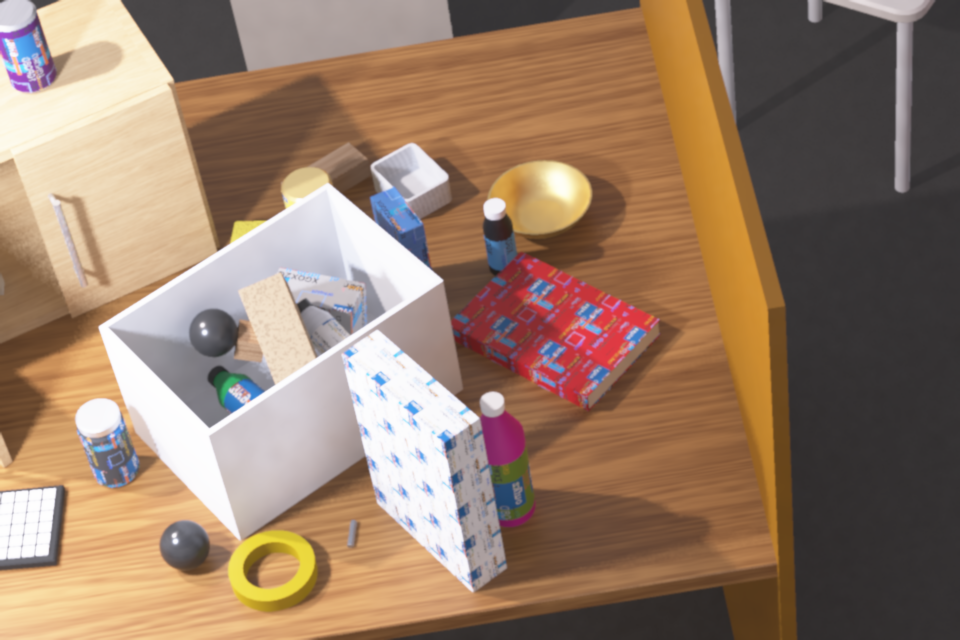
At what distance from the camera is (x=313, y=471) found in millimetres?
3221

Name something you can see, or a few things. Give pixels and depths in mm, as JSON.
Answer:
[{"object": "ball", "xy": [213, 332], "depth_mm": 3237}, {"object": "can", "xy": [25, 47], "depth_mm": 3291}]

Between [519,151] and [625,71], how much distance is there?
23.1cm

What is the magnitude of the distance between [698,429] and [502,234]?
41.2cm

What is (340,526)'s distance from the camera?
319.8 cm

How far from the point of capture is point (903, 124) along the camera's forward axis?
179.34 inches

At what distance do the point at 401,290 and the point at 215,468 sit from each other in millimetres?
385

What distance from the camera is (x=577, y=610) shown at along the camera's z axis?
161.74 inches

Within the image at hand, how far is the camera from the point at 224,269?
3.276 meters

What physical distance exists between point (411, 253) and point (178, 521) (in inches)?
19.76

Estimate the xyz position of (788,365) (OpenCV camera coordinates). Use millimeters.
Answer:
(567, 84, 4423)

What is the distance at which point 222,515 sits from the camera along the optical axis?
10.521 feet

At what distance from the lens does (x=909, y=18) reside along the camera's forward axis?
4359 millimetres

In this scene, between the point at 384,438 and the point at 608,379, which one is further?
the point at 608,379

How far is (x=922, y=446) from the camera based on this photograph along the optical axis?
13.976 feet

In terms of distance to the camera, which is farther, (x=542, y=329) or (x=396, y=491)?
(x=542, y=329)

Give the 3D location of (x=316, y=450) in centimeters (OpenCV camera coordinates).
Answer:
(-21.7, 17.4, 320.0)

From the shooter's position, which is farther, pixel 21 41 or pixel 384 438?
pixel 21 41
